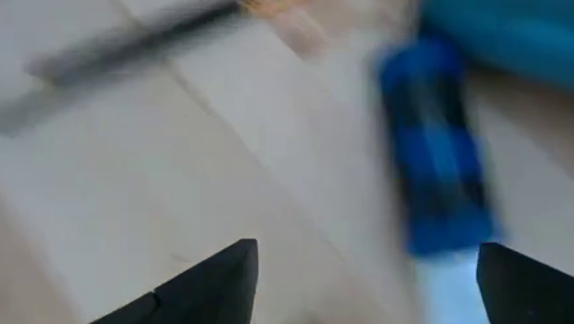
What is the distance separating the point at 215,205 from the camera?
180mm

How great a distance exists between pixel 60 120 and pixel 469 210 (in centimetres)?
18.2

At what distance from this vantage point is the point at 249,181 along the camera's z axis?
0.18 meters

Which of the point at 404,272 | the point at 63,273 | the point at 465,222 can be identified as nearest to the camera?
the point at 465,222

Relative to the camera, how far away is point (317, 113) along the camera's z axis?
0.602 feet

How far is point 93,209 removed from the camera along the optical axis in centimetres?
19.0

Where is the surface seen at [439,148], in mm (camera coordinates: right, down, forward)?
(51, -4, 137)

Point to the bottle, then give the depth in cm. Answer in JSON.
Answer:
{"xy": [435, 163], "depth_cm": 13.6}

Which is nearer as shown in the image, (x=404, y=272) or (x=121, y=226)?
(x=404, y=272)

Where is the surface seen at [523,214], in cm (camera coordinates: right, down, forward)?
(9.1, 2.0, 15.4)

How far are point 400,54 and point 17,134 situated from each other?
176 mm

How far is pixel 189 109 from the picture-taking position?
19.6 cm

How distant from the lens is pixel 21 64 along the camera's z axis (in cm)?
22.1

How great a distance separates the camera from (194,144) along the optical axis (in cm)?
19.0

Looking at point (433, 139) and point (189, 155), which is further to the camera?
point (189, 155)

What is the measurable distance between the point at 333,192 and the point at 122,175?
3.63 inches

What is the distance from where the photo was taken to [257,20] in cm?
20.4

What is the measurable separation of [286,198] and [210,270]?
9.1cm
